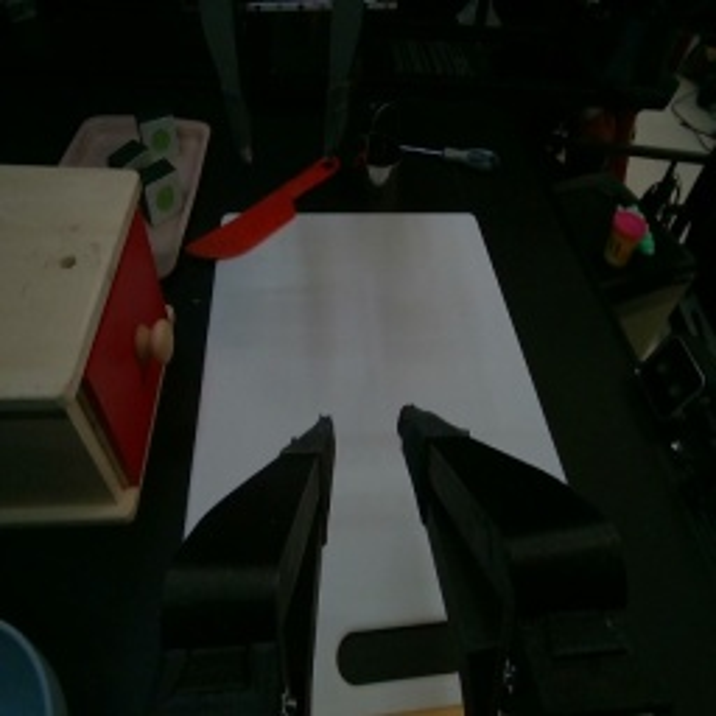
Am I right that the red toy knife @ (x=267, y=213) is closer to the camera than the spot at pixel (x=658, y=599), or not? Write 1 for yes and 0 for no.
0
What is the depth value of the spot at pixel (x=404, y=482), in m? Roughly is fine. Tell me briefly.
Maybe 0.31 m.
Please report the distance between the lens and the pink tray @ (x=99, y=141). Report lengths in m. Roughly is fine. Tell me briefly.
Close to 0.50 m.
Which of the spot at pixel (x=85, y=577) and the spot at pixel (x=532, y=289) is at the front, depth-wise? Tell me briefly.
Looks like the spot at pixel (x=85, y=577).
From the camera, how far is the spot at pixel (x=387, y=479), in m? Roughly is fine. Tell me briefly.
Somewhere near 0.31 m.
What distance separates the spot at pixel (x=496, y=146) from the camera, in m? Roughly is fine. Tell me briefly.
Looks like 0.57 m.
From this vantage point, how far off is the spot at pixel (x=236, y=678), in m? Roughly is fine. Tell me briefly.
0.07 m, roughly.
